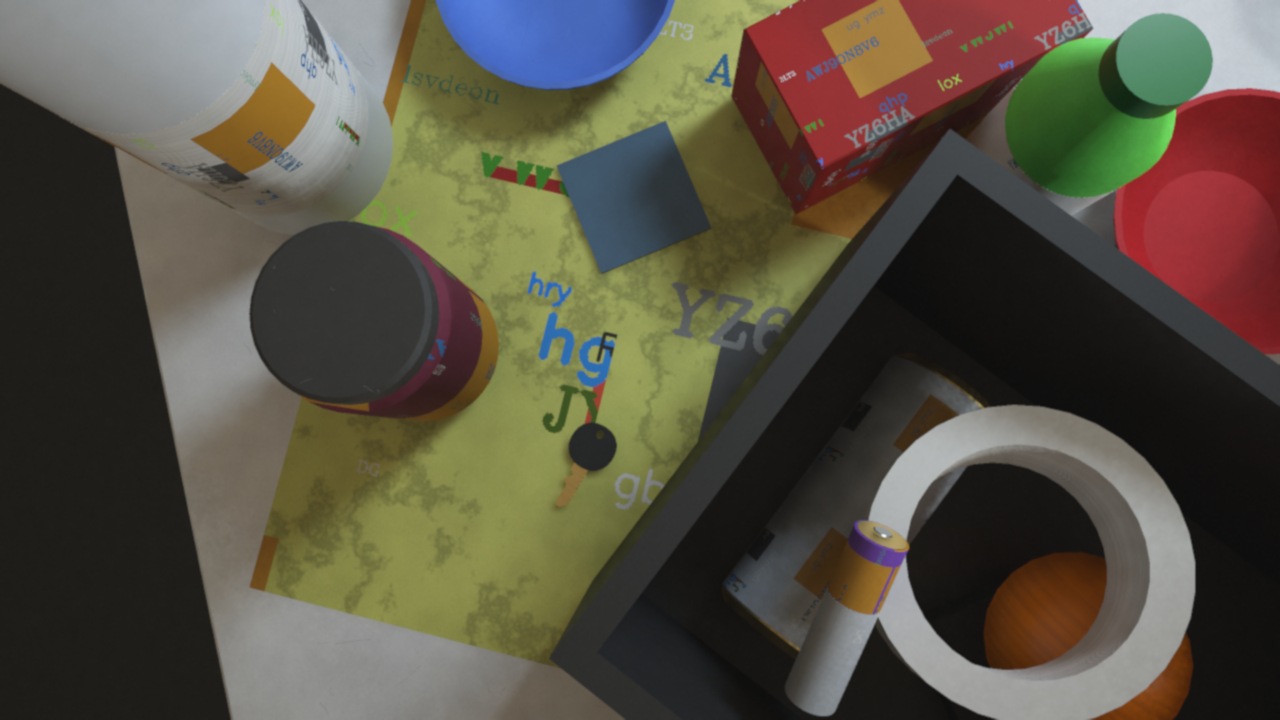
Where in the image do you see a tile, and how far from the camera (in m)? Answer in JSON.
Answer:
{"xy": [633, 197], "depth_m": 0.475}

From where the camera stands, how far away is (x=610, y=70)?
451mm

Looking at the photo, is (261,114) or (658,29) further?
(658,29)

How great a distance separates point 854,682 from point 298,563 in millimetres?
263

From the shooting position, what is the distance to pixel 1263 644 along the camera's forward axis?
0.45 meters

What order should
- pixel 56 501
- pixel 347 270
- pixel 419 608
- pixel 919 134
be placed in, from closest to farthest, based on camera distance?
pixel 347 270
pixel 919 134
pixel 419 608
pixel 56 501

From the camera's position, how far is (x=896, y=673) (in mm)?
451

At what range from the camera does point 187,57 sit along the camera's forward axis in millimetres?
298

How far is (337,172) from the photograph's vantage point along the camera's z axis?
0.43 m

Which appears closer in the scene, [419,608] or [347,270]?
[347,270]

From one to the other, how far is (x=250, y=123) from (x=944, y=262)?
25.8 centimetres

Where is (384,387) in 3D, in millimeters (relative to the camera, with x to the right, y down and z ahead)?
(-88, 9, 342)

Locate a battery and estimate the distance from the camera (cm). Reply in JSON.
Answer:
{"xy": [845, 617], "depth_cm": 31.7}

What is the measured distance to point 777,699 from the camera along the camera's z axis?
17.77 inches

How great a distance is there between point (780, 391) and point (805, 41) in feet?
0.57

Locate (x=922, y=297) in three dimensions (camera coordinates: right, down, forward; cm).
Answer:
(12.3, -2.7, 43.2)

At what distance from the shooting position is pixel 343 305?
0.34 metres

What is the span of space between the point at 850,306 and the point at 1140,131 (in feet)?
0.42

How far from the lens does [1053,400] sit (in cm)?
43.5
